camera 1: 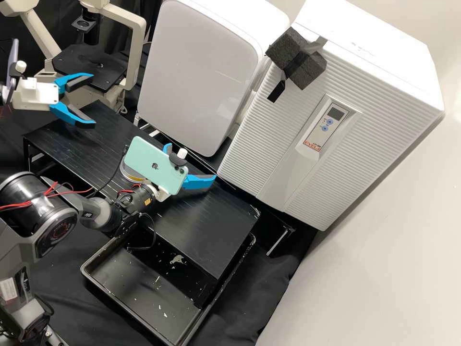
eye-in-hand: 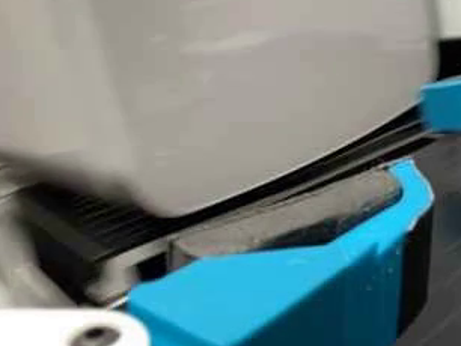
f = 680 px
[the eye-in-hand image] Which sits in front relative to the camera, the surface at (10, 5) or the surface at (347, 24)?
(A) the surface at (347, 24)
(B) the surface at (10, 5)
B
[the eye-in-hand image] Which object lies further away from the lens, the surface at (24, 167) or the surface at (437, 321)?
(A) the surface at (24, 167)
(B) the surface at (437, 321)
A
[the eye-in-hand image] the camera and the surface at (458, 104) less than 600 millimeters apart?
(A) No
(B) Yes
B
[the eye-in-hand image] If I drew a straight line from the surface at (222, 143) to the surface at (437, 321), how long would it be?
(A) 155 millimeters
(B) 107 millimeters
A
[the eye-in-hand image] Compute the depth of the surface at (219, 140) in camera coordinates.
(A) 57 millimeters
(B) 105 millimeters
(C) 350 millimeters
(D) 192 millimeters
C
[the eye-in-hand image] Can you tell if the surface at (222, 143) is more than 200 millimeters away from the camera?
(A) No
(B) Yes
B
